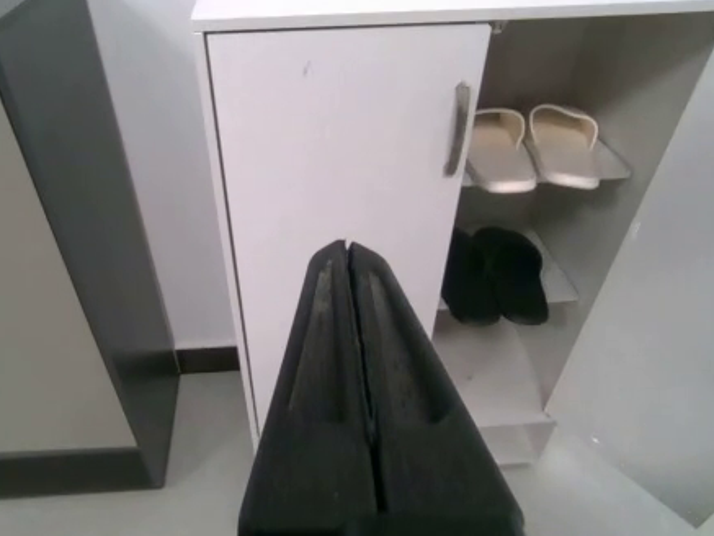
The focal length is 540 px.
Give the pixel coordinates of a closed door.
(339, 162)
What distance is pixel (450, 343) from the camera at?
922 millimeters
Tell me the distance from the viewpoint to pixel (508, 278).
752 millimeters
